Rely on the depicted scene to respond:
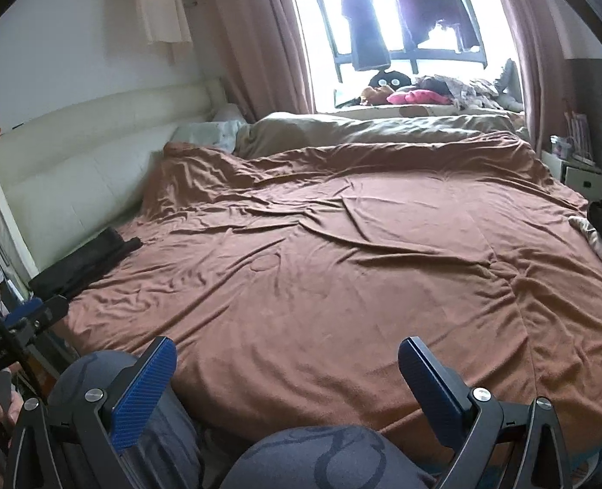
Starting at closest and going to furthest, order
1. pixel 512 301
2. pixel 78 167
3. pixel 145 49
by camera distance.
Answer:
pixel 512 301
pixel 78 167
pixel 145 49

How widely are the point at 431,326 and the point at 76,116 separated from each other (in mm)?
1440

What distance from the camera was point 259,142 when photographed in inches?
47.83

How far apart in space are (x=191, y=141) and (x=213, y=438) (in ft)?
4.417

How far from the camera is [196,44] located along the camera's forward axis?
144.7 cm

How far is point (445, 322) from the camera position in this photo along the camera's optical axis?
0.710 ft

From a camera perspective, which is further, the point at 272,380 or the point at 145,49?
the point at 145,49

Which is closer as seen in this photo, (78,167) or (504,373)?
(504,373)

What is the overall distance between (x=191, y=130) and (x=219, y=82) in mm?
600

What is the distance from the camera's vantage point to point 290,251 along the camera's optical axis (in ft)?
1.307

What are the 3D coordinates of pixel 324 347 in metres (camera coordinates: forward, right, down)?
(0.223, 0.021, 0.089)

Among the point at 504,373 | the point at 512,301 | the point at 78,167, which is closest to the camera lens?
the point at 504,373

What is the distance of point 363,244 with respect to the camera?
14.47 inches

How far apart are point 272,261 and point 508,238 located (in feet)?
1.155

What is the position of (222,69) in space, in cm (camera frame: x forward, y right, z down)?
(152.3, -52.1, -122.2)

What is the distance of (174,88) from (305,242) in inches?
63.67

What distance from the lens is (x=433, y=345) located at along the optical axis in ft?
0.646

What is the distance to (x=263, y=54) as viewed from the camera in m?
1.398

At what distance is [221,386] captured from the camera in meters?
0.198

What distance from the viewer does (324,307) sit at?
10.68 inches

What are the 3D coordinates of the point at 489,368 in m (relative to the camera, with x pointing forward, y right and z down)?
(0.156, 0.150, 0.094)

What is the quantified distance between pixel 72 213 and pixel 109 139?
44.5 cm

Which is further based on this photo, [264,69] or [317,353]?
[264,69]
